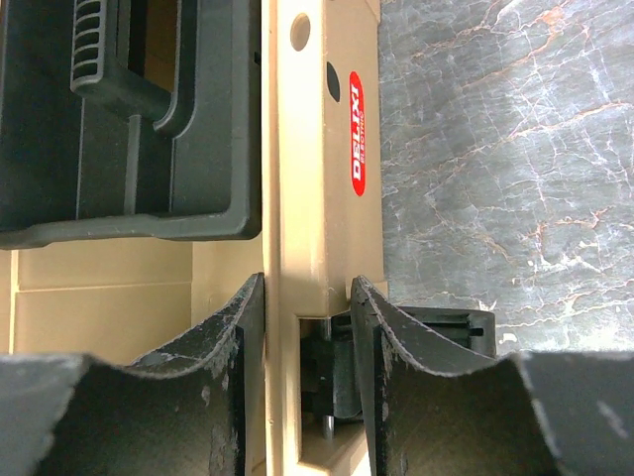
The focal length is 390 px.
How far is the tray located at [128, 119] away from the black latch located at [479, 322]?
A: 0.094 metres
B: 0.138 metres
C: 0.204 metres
C
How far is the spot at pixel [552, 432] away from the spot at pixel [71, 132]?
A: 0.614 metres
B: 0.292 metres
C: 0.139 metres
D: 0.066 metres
B
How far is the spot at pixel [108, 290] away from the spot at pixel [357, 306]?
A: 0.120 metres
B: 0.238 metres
B
